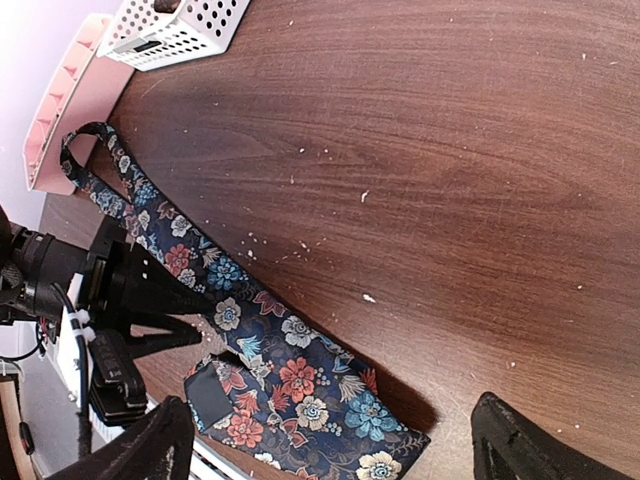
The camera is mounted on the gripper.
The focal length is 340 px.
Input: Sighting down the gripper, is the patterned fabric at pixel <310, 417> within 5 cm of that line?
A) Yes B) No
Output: B
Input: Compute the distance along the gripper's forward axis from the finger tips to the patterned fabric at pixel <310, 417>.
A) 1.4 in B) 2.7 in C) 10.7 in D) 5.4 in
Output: B
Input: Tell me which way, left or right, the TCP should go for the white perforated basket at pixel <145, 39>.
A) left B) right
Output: A
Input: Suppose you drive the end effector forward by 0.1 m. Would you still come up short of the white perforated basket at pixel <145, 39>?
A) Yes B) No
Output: A
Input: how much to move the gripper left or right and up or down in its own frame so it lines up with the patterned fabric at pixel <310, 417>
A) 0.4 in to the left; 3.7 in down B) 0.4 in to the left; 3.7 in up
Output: A
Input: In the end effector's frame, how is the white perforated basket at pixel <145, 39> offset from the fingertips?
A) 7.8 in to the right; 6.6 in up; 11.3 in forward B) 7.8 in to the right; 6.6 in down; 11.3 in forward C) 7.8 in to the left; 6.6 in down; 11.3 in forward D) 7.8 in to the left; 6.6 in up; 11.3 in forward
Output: D
